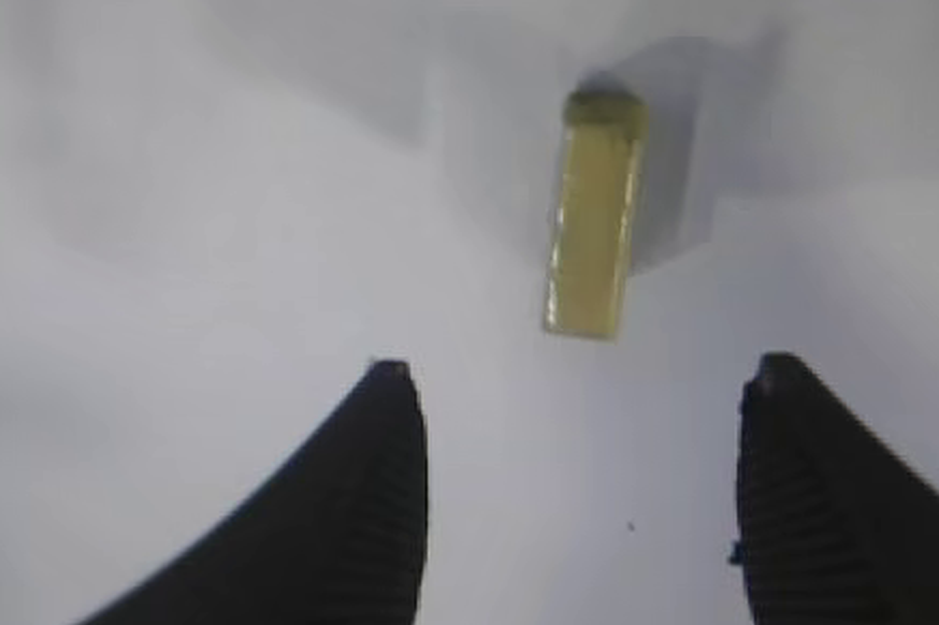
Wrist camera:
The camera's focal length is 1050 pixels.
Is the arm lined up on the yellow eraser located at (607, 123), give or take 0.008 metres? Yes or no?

No

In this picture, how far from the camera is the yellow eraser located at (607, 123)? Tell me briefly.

Somewhere near 0.147 metres.

